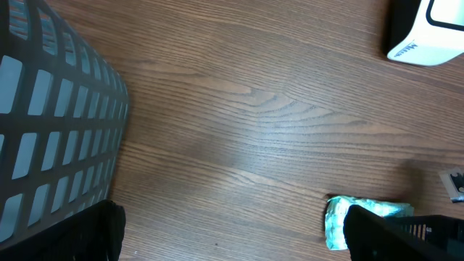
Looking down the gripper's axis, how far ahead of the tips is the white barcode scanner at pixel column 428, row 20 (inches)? 10in.
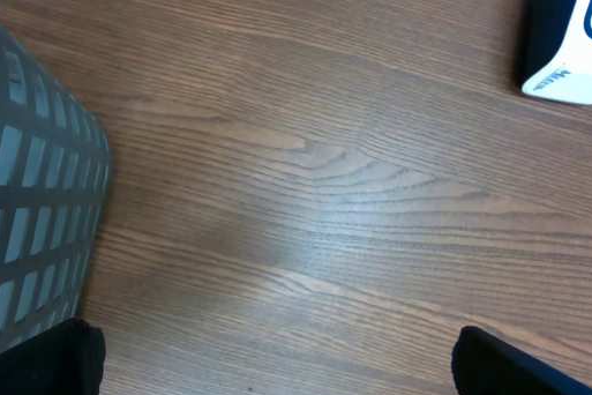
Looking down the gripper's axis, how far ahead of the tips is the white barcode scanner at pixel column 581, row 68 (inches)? 10in.
